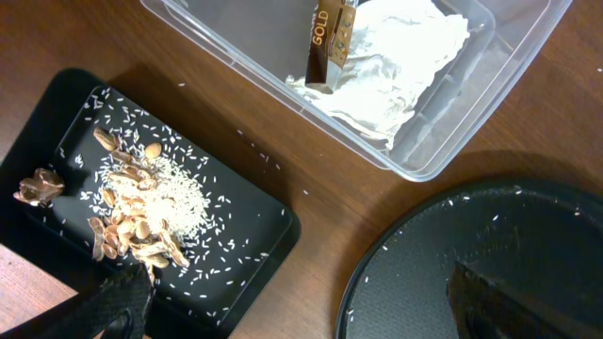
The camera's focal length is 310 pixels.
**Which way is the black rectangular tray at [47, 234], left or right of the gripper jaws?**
Left.

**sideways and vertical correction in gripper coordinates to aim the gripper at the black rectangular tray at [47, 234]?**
The gripper should go 27.6 centimetres to the left and 13.4 centimetres down.

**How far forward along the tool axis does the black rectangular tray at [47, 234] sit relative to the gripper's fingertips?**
About 19.2 centimetres, forward only.

